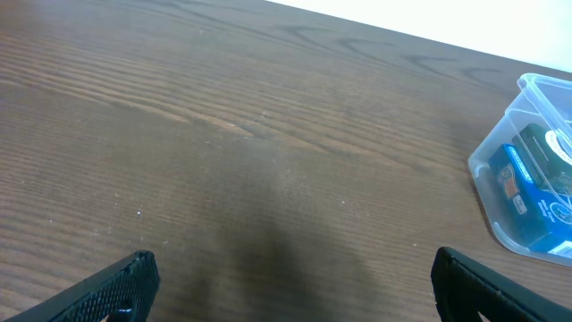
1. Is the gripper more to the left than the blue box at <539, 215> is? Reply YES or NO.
YES
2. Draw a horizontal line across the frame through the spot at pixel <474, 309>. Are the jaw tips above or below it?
above
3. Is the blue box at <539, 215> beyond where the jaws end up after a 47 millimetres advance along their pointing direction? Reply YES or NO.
YES
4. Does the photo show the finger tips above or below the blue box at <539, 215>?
below
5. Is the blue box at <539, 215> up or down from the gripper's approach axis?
down
